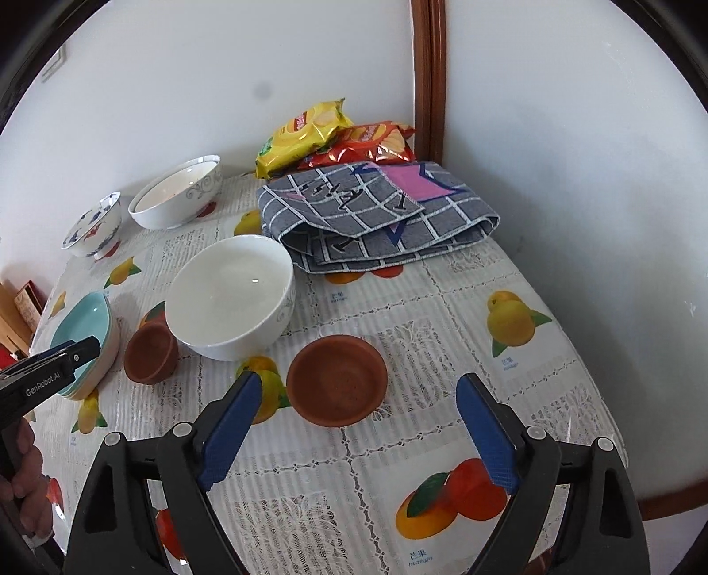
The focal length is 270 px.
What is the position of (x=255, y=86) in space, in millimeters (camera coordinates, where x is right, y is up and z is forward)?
(-205, 423, 383)

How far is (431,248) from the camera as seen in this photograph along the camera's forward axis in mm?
282

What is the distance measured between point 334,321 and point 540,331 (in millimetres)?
201

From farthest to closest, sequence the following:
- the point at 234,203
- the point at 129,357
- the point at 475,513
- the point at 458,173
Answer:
the point at 458,173 → the point at 234,203 → the point at 129,357 → the point at 475,513

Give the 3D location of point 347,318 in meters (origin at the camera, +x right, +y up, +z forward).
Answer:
(-0.012, -0.016, 0.250)

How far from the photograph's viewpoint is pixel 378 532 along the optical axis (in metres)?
0.14

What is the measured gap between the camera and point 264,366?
22.4cm

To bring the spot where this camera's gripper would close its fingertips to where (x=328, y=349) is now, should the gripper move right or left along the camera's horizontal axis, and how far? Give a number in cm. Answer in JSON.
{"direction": "left", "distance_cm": 2.4}

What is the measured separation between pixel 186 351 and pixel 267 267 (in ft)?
0.40

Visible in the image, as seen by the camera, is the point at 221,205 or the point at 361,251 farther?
the point at 221,205

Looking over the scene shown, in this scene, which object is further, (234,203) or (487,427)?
(234,203)

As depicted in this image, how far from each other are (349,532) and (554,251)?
17.19 inches

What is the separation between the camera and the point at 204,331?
21.6 centimetres

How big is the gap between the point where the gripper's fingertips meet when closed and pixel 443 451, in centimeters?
10.2

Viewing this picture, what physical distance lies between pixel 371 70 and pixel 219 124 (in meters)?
0.33

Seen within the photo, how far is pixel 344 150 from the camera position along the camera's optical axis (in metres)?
0.39

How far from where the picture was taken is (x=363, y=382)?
0.640 feet

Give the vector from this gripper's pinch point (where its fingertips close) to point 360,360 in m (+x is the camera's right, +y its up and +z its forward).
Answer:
(0.000, -0.007, 0.070)

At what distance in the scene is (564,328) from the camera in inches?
13.71

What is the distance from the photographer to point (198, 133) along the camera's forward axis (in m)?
0.41

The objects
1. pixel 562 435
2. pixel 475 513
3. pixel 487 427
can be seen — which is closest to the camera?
pixel 487 427

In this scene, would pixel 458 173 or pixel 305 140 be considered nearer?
pixel 305 140

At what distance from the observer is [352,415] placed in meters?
0.17

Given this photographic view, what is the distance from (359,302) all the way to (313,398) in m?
0.11

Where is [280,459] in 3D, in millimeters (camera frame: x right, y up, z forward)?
(-59, -117, 173)

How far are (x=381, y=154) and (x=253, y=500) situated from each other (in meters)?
0.45

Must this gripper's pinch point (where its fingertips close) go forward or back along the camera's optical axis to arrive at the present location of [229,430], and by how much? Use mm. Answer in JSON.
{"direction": "back", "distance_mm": 54}
